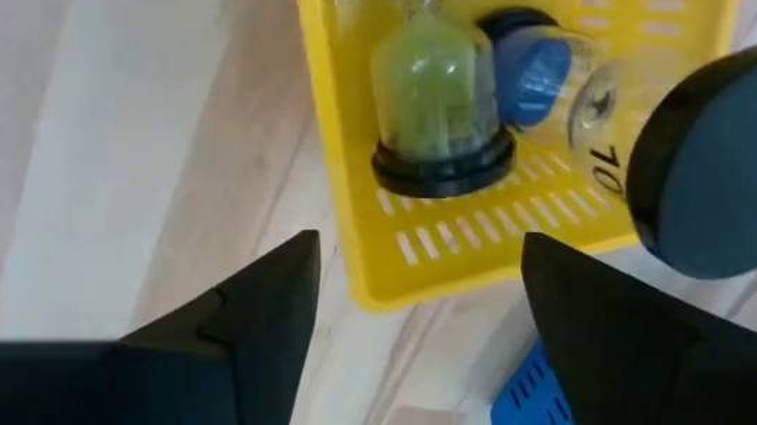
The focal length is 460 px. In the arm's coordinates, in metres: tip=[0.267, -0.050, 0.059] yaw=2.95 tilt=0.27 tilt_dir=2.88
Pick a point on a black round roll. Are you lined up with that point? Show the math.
Black round roll: at (730, 159)
Spot straight below the gripper: (381, 190)
Offset right in the image ≈ 0.045 m
Offset up in the image ≈ 0.030 m
Image right, in the arm's axes = (cos(yaw), sin(yaw)) = (cos(2.95), sin(2.95)) = (-0.982, 0.190)
Image up, in the arm's axes = (-sin(yaw), cos(yaw)) = (-0.190, -0.982)
Move = offset right × image right + offset up × image up = 0.045 × (-0.982, 0.190) + 0.030 × (-0.190, -0.982) = (-0.050, -0.021) m
Target = tip + move = (0.267, -0.050) + (-0.050, -0.021) = (0.217, -0.071) m
Distance to move = √((-0.050)² + (-0.021)²) = 0.054 m
Lined up (within 0.02 m)? 0.054 ≥ 0.02, so no
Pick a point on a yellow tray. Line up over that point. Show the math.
Yellow tray: at (494, 221)
Spot straight below the gripper: (381, 190)
Offset right in the image ≈ 0.037 m
Offset up in the image ≈ -0.013 m
Image right, in the arm's axes = (cos(yaw), sin(yaw)) = (cos(2.95), sin(2.95)) = (-0.982, 0.190)
Image up, in the arm's axes = (-sin(yaw), cos(yaw)) = (-0.190, -0.982)
Move = offset right × image right + offset up × image up = 0.037 × (-0.982, 0.190) + (-0.013) × (-0.190, -0.982) = (-0.034, 0.020) m
Target = tip + move = (0.267, -0.050) + (-0.034, 0.020) = (0.233, -0.030) m
Distance to move = √((-0.034)² + 0.020²) = 0.039 m
Lined up already (within 0.02 m)? 0.039 ≥ 0.02, so no
